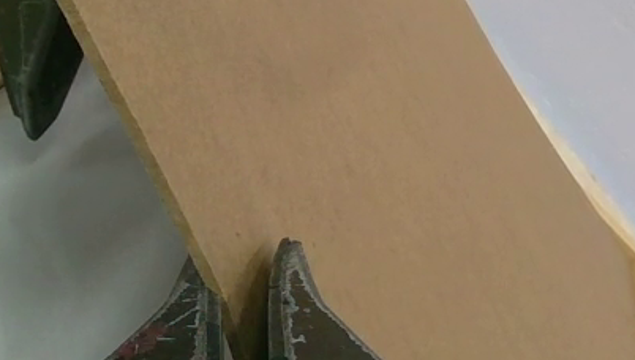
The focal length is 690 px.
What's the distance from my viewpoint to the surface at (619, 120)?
0.600 m
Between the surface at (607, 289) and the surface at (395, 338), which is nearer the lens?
the surface at (395, 338)
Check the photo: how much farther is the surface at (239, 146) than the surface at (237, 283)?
0.024 m
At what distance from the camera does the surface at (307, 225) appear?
0.167 m
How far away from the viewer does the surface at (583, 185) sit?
0.581 m
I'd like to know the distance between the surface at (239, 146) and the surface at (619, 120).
0.529 m
